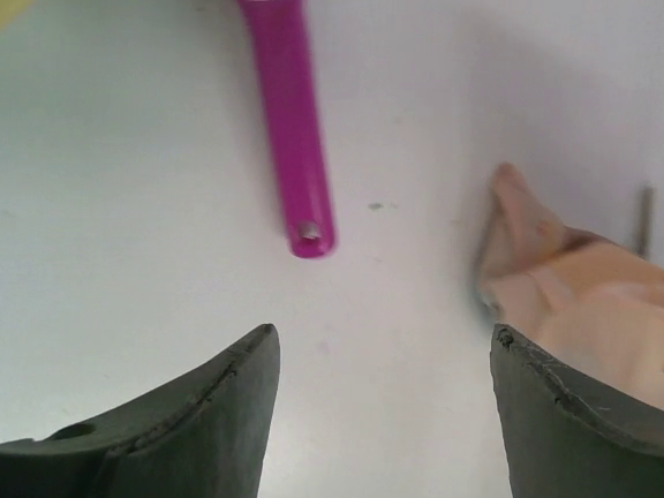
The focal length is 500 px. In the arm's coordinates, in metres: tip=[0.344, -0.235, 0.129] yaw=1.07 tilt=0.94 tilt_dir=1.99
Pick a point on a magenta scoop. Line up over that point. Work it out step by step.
Magenta scoop: pixel (287, 31)
Spot straight below the gripper: (233, 279)
Gap right in the image ≈ 0.014 m
Gap up in the image ≈ 0.105 m
Image right, in the arm's axes = (cos(yaw), sin(yaw)) = (cos(1.07), sin(1.07)) = (0.480, 0.877)
Image up, in the arm's axes = (-sin(yaw), cos(yaw)) = (-0.877, 0.480)
Move = gap right × image right + gap up × image up = 0.014 × (0.480, 0.877) + 0.105 × (-0.877, 0.480) = (-0.085, 0.063) m
Target = tip + move = (0.344, -0.235) + (-0.085, 0.063) = (0.259, -0.172) m
Distance to move = √((-0.085)² + 0.063²) = 0.106 m
Lined up already (within 0.02 m)? 0.106 ≥ 0.02, so no
